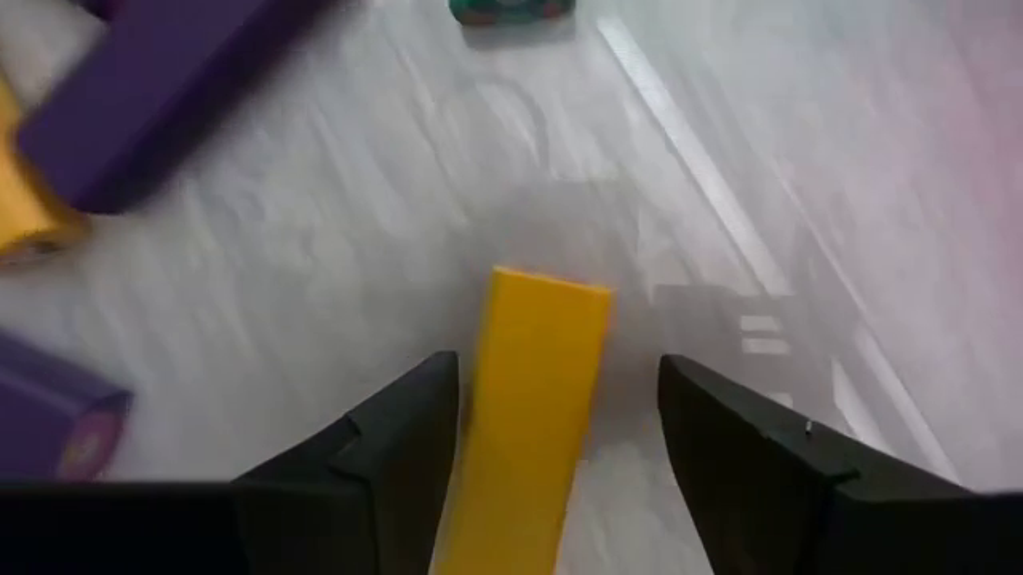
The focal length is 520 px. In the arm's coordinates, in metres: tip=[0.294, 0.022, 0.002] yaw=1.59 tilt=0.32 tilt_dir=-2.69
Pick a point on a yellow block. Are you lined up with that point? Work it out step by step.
Yellow block: pixel (528, 400)
Spot straight below the gripper: (560, 379)
Gap right in the picture ≈ -0.006 m
Gap up in the picture ≈ -0.003 m
Picture right, in the arm's axes = (cos(yaw), sin(yaw)) = (cos(1.59), sin(1.59)) = (-0.019, 1.000)
Picture up, in the arm's axes = (-sin(yaw), cos(yaw)) = (-1.000, -0.019)
Move = gap right * picture right + gap up * picture up = -0.006 * (-0.019, 1.000) + (-0.003) * (-1.000, -0.019) = (0.003, -0.006) m
New position = tip + move = (0.294, 0.022) + (0.003, -0.006) = (0.297, 0.016) m
Length of the move = sqrt(0.003^2 + (-0.006)^2) = 0.007 m
Lined up (within 0.02 m)? 0.007 < 0.02, so yes
